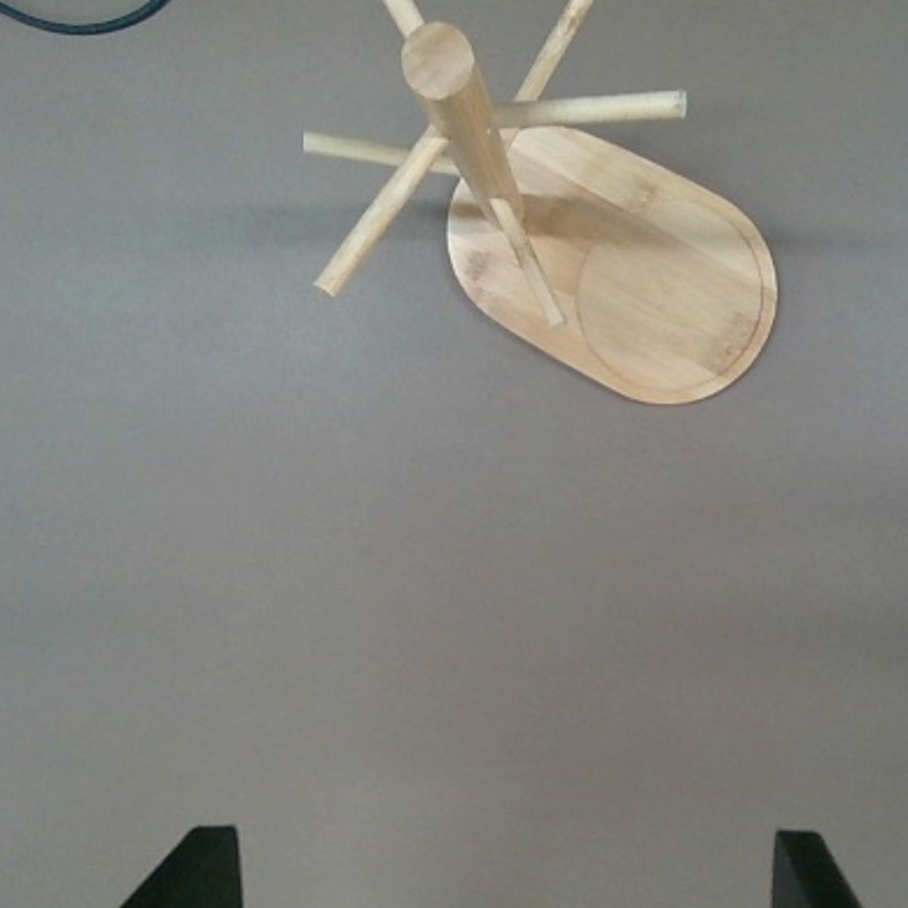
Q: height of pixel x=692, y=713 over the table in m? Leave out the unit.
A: 0.00
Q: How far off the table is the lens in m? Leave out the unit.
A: 0.61
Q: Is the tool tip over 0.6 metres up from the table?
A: No
